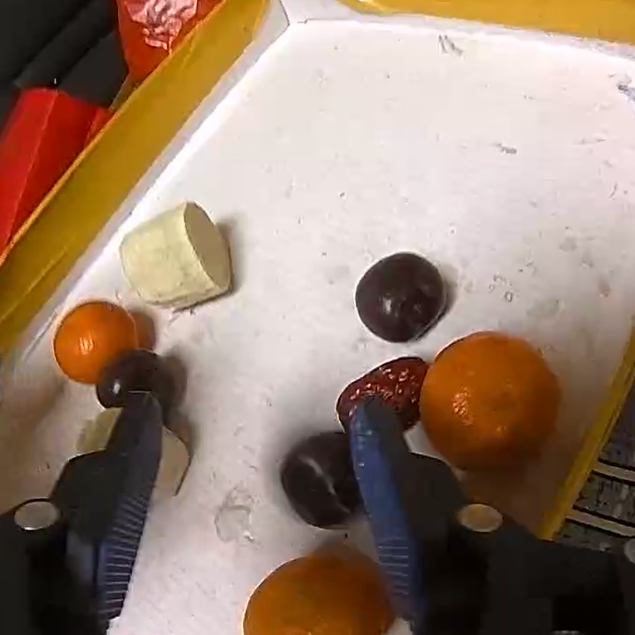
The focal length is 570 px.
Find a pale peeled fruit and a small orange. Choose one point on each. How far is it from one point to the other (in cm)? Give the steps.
Pale peeled fruit: pixel (176, 259), depth ≈ 20.5 cm
Small orange: pixel (488, 396), depth ≈ 12.6 cm
Gap across the image ≈ 9.1 cm
Depth gap = 20.5 - 12.6 = 7.9 cm
Straight-line distance = √(gap across the image² + depth gap²) = √(9.1² + 7.9²) = 12.1 cm
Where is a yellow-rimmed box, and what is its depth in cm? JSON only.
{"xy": [499, 117], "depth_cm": 20.5}
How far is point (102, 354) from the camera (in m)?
0.208
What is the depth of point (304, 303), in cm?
20.3
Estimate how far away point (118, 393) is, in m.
0.193
